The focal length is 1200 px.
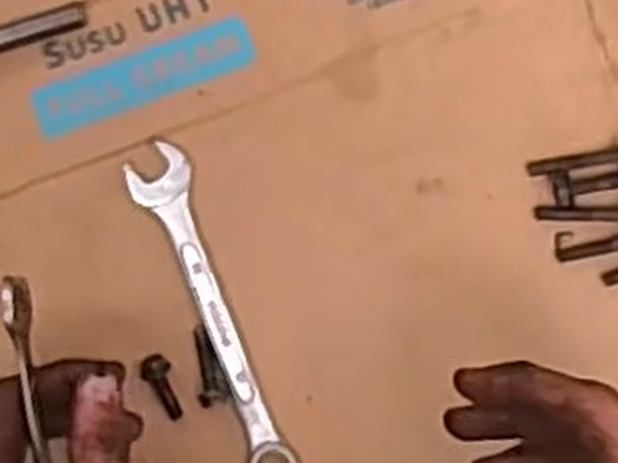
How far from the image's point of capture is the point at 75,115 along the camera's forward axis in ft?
1.504

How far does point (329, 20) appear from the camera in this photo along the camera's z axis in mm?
453

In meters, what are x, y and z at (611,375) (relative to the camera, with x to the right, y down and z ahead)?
(0.115, 0.055, 0.461)

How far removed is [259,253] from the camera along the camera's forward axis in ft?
1.522

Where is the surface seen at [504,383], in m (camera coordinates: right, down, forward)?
(0.058, 0.045, 0.363)

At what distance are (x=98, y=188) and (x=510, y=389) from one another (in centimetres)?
18.6

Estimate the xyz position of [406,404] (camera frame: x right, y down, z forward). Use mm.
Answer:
(38, 67, 469)

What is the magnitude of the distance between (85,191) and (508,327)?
0.561ft

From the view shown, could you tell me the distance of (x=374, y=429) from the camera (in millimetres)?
471

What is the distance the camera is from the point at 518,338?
463 mm

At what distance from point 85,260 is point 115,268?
0.012 metres

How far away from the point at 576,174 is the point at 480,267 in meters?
0.050

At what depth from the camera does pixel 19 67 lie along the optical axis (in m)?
0.454

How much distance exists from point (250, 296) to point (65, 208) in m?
0.079

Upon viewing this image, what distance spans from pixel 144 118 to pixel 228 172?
3.8 cm

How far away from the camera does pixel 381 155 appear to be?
0.458 metres

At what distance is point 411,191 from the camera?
459mm

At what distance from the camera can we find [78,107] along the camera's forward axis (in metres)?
0.458
